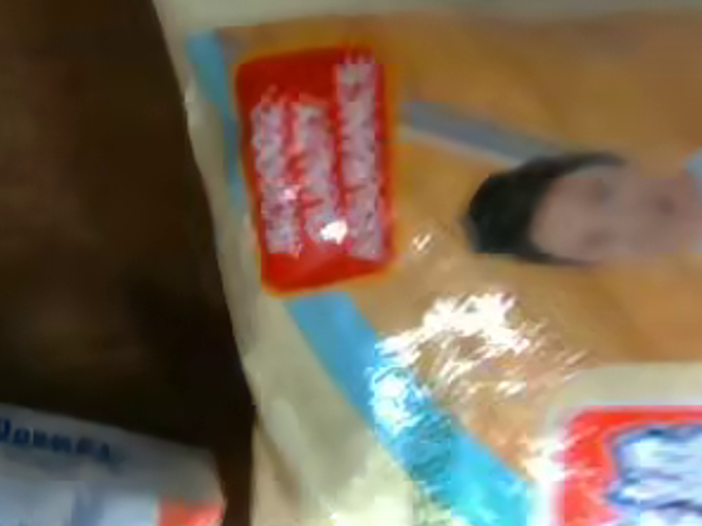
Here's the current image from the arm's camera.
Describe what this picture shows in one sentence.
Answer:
A blurry close-up shows a shiny orange and cream plastic package with red labels, a blue stripe and a dark-haired person printed on it, next to a dark brown surface and part of another, mostly white package.
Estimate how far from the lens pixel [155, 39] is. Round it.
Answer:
0.12 meters
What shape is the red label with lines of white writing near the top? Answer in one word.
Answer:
Rectangle
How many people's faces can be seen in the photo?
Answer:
There is one face in the photo.
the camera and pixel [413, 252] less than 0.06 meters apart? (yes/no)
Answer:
No
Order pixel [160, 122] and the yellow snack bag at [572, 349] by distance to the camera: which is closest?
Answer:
The yellow snack bag at [572, 349]
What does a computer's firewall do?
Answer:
A firewall monitors network traffic and blocks connections that its rules don't allow.
